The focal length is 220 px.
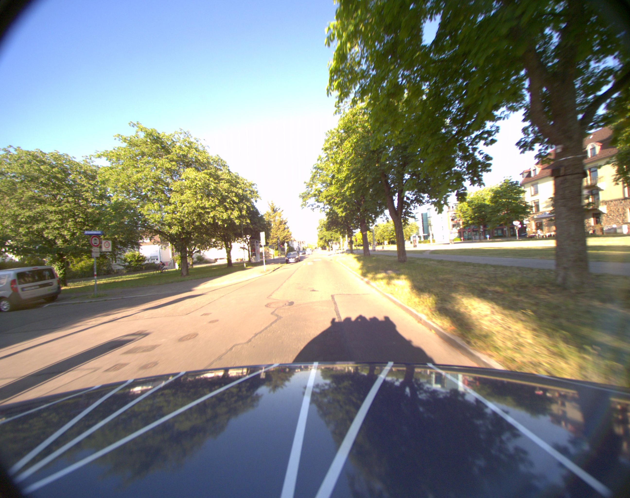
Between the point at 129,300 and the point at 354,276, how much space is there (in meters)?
11.4

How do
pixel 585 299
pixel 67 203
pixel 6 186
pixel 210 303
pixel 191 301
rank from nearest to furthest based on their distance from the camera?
pixel 585 299, pixel 210 303, pixel 191 301, pixel 6 186, pixel 67 203

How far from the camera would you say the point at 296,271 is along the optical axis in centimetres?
1722

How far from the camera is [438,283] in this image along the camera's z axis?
7765 mm

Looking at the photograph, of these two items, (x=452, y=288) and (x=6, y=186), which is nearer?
(x=452, y=288)

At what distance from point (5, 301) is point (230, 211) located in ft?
40.4

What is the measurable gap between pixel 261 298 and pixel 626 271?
36.3ft

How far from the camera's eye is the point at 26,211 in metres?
14.2

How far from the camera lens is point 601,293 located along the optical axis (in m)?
4.68

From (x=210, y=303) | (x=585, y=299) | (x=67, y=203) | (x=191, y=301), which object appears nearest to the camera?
(x=585, y=299)

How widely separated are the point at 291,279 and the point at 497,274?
9.06 m

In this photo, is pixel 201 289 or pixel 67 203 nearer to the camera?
pixel 201 289

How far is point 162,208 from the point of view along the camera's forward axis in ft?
49.3

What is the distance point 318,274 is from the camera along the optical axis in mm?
14289

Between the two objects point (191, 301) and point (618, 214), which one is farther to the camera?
point (618, 214)

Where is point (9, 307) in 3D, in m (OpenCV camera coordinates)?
(-13.35, 2.44, 9.62)

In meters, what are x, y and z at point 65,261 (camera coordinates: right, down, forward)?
(-21.18, 0.83, 18.69)

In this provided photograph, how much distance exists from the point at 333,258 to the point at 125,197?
22997 mm

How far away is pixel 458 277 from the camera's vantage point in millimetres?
8195

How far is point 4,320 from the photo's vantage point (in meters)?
8.26

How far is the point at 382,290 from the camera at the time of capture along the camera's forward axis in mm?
7623

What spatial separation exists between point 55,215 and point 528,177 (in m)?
69.0

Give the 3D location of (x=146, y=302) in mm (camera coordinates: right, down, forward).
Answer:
(-7270, 2188, 9484)
